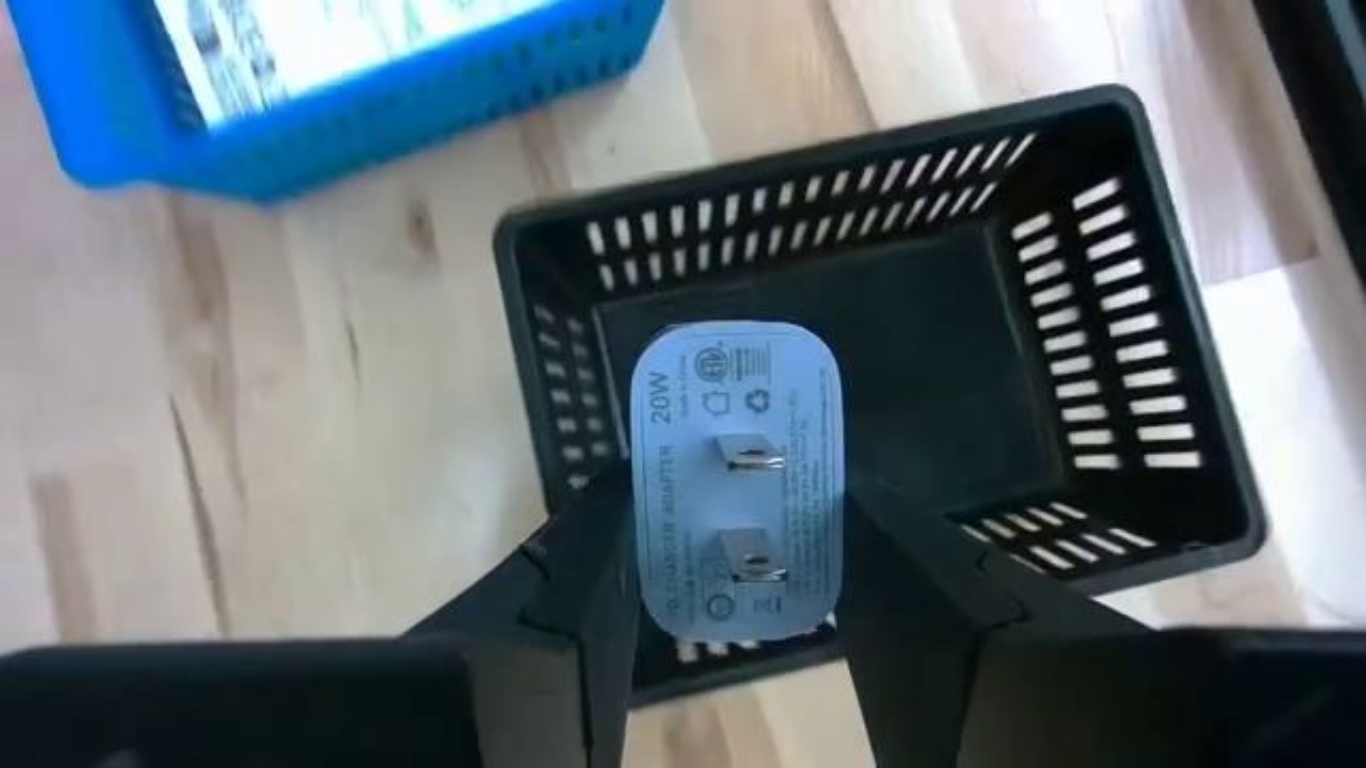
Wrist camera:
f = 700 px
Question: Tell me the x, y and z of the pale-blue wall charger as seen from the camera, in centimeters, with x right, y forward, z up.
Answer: [0.7, 9.0, -1.4]

